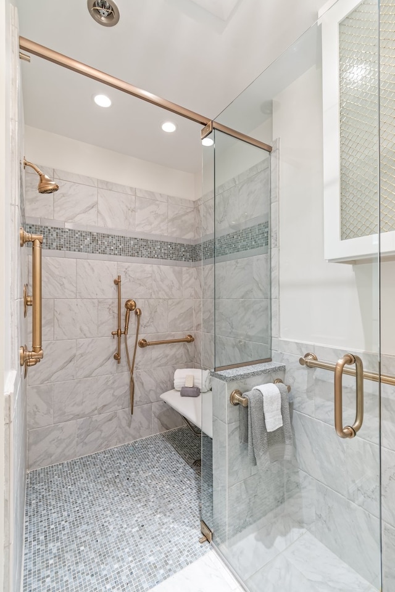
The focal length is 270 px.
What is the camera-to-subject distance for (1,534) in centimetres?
63

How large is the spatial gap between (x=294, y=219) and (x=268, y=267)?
28cm

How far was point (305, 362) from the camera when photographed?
1260 millimetres

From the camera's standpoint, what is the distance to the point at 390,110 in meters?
0.98

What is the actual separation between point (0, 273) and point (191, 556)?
5.14 feet

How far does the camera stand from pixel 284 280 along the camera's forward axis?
4.65ft

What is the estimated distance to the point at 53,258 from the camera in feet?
6.81

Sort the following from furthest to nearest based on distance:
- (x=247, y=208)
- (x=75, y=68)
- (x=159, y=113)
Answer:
1. (x=159, y=113)
2. (x=247, y=208)
3. (x=75, y=68)

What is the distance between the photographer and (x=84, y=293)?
219 cm

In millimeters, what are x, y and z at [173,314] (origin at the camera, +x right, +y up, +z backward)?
(-232, -178, -2641)

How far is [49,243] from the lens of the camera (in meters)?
2.06

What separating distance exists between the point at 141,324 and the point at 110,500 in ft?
4.19

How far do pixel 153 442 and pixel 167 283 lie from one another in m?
1.43

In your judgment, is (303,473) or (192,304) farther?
(192,304)

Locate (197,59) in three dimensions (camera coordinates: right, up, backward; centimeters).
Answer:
(0, 125, -142)

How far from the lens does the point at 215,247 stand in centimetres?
149

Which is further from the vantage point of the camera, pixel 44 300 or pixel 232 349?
pixel 44 300

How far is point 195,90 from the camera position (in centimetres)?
166

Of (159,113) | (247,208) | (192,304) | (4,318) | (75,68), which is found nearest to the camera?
(4,318)

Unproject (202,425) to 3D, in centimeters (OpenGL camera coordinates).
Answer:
(3, -72, -150)

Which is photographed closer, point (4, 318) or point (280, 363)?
point (4, 318)

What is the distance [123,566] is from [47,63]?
261 cm

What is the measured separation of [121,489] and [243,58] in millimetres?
2664
